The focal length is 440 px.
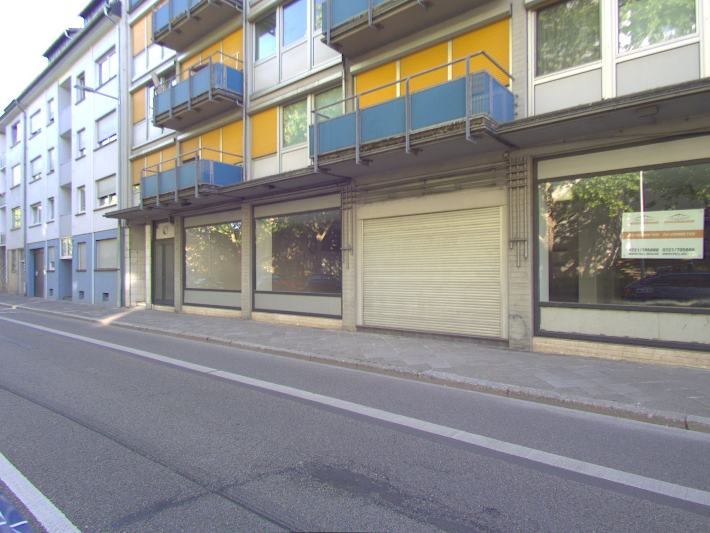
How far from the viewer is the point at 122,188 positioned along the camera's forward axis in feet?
60.2

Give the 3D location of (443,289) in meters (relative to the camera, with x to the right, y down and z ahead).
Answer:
(1.78, 0.45, 9.10)

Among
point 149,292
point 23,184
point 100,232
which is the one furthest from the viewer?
point 23,184

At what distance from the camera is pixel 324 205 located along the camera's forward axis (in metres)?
11.2

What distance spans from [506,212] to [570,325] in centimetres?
221

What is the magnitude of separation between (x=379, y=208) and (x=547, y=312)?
4116 mm

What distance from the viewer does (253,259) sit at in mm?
12948

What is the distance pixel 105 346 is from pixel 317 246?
12.4m

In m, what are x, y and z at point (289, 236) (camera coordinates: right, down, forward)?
(-2.90, -1.30, 19.56)

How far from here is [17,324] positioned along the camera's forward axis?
562 inches

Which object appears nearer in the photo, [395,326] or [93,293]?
[395,326]

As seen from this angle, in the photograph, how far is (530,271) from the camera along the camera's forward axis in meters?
7.92

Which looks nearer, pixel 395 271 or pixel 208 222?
pixel 395 271

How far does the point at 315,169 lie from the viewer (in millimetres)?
9295

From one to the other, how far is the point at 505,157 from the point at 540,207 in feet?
3.60

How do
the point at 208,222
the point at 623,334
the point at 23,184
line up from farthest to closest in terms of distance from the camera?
the point at 23,184
the point at 208,222
the point at 623,334

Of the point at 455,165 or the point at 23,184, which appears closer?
the point at 455,165

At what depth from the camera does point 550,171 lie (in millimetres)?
7848

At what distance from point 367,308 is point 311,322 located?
1.85 metres

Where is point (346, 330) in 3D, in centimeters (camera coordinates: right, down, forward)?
(-22, 149, 1057)

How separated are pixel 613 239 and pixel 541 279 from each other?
7678 millimetres

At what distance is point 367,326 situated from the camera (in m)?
10.3

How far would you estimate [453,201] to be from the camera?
8963 millimetres
